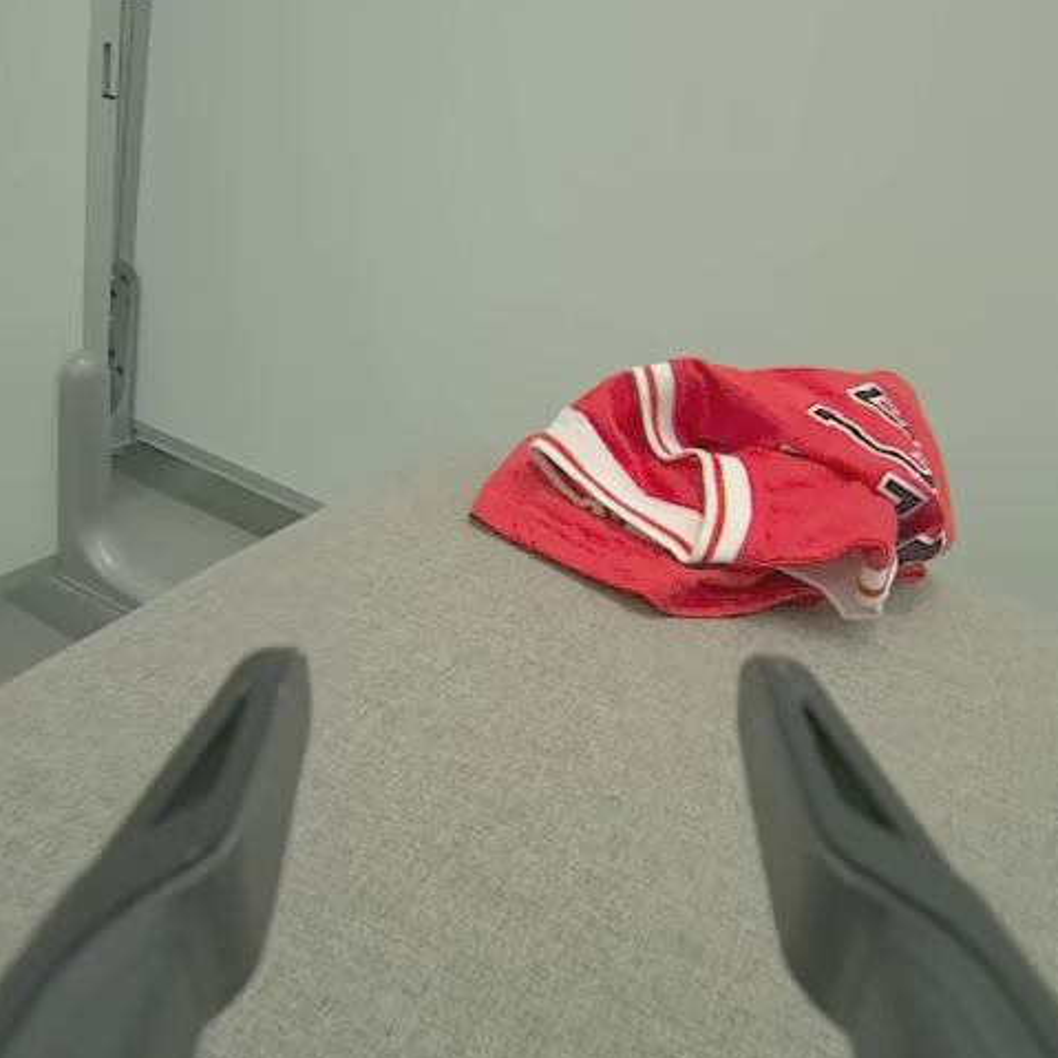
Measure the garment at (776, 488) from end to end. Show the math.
Physical span ≈ 18.7 cm
Opposite edges: (487, 485), (946, 491)
Span in the image = √((946 - 487)² + (491 - 485)²) = 459 px
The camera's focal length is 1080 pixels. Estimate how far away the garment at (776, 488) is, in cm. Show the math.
Depth = focal length · physical span / span in the image = 1080 · 18.7 / 459 = 44.0 cm
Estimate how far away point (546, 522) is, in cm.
44.4
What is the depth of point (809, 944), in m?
0.084
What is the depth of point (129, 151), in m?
1.007
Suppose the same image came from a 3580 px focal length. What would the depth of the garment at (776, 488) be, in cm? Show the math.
Depth = focal length · physical span / span in the image = 3580 · 18.7 / 459 = 145.9 cm
